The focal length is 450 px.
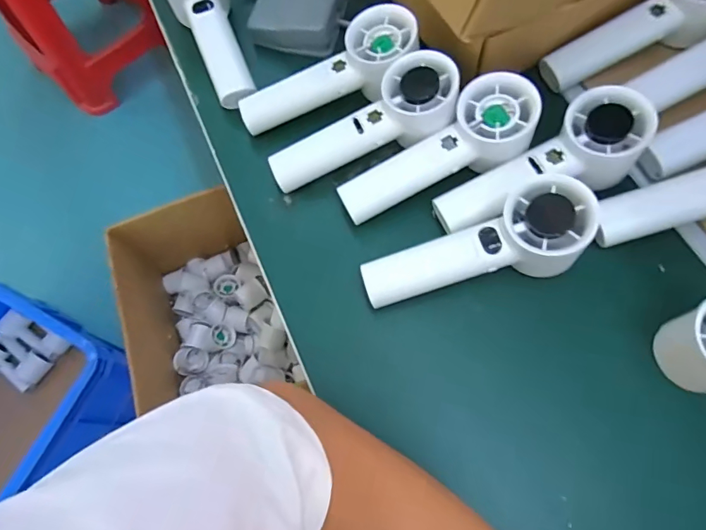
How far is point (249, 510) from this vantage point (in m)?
0.176

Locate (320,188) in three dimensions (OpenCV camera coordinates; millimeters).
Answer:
(-28, -64, 377)

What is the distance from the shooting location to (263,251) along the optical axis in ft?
1.193

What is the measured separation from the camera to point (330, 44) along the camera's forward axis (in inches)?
16.61

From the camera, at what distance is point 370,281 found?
12.70 inches

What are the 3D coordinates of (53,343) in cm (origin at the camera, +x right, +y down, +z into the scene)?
(-68.4, 17.9, 102.9)

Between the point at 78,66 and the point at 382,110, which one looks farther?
the point at 78,66

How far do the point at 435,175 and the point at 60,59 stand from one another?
129.3 cm

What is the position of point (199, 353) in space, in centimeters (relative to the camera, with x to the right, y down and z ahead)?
(-32.3, 18.6, 94.7)

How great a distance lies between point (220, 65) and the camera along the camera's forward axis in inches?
15.68

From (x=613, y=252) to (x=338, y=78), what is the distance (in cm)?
25.7

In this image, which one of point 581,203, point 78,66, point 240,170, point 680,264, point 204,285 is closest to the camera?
point 581,203

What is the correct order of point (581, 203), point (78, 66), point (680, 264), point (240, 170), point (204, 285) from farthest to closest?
point (78, 66) → point (204, 285) → point (240, 170) → point (680, 264) → point (581, 203)

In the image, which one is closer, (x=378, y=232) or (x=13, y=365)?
(x=378, y=232)

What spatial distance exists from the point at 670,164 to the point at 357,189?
234 millimetres

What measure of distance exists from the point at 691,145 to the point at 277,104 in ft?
1.062

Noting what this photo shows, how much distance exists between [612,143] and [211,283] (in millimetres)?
865

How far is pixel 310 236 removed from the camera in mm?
369

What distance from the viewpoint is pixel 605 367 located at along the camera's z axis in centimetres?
31.9

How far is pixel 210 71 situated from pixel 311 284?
0.217 meters

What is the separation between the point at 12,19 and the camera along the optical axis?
113.2 centimetres

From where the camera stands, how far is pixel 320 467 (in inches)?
8.96

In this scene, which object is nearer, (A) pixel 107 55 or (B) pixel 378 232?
(B) pixel 378 232
